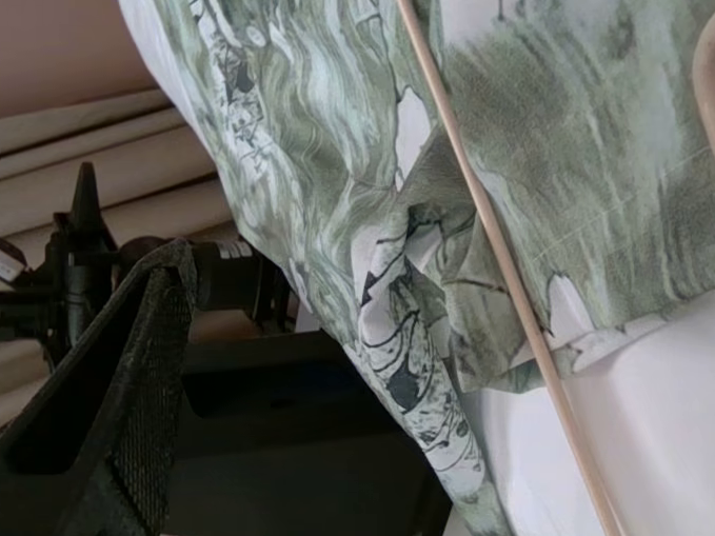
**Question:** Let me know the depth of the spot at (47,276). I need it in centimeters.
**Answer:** About 65.0 centimetres from the camera.

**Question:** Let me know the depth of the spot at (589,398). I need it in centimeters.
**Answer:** About 18.3 centimetres from the camera.

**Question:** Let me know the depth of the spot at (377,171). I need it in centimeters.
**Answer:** About 26.7 centimetres from the camera.

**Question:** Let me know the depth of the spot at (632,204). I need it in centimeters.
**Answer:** About 13.7 centimetres from the camera.

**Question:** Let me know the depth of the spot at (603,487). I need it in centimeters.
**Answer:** About 19.4 centimetres from the camera.

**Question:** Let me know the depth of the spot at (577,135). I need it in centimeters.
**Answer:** About 14.6 centimetres from the camera.

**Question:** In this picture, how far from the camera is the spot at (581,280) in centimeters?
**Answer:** 15.9 centimetres.

